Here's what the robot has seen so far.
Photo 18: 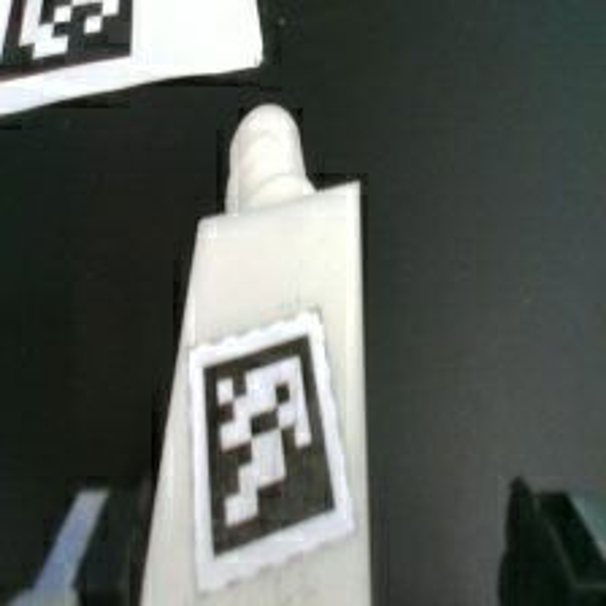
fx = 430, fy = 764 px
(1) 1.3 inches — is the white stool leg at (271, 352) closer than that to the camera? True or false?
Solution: False.
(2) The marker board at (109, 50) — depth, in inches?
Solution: Roughly 6.5 inches.
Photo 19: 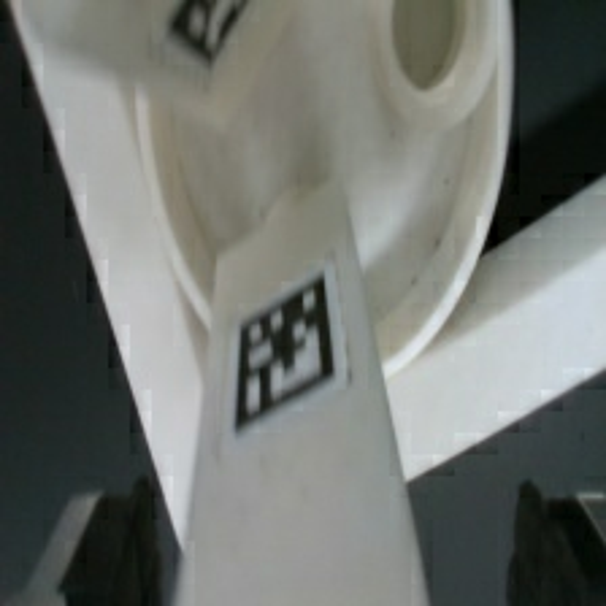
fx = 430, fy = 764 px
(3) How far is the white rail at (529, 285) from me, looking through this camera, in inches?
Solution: Roughly 5.0 inches.
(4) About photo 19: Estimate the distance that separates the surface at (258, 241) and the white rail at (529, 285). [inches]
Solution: Roughly 3.2 inches.
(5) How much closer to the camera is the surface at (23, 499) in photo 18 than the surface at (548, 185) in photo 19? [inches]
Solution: 1.7 inches.
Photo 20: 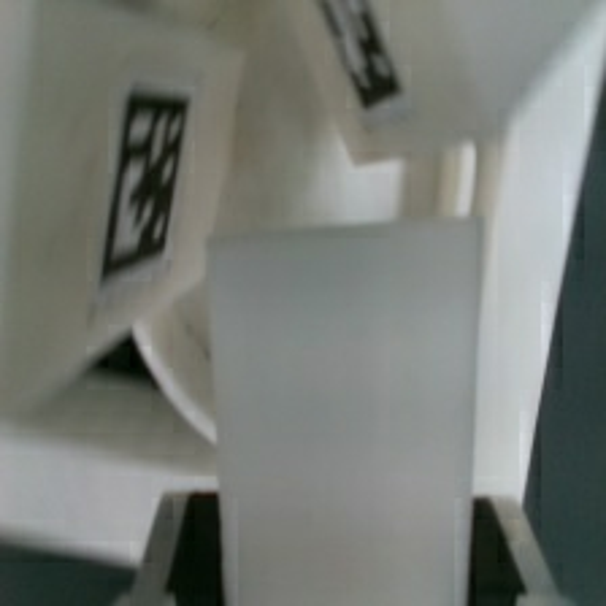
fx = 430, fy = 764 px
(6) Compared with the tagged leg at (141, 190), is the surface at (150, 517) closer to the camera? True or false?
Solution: False.
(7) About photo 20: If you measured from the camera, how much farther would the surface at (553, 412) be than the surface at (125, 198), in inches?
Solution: Roughly 2.8 inches.
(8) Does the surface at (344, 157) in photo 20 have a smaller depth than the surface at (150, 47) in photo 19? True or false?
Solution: False.
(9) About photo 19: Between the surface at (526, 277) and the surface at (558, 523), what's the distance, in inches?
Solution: Roughly 2.6 inches.
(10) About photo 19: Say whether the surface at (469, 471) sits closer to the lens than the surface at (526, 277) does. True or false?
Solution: False.
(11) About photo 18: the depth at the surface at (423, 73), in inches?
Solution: Roughly 6.6 inches.
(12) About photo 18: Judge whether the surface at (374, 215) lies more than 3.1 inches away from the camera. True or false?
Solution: True.
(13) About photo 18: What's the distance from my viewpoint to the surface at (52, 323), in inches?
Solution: Roughly 4.8 inches.
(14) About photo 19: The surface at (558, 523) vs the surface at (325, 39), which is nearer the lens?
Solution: The surface at (558, 523).
